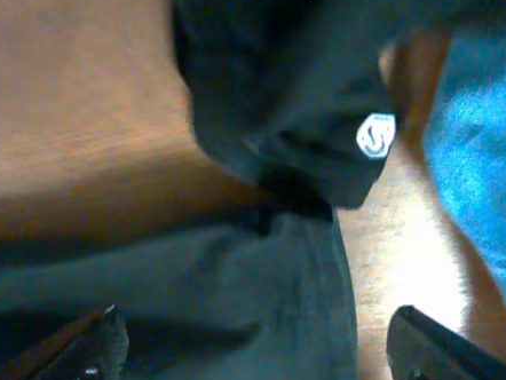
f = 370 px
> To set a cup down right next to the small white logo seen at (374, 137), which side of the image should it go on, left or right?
Right
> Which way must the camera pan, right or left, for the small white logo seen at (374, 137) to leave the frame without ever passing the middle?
Left
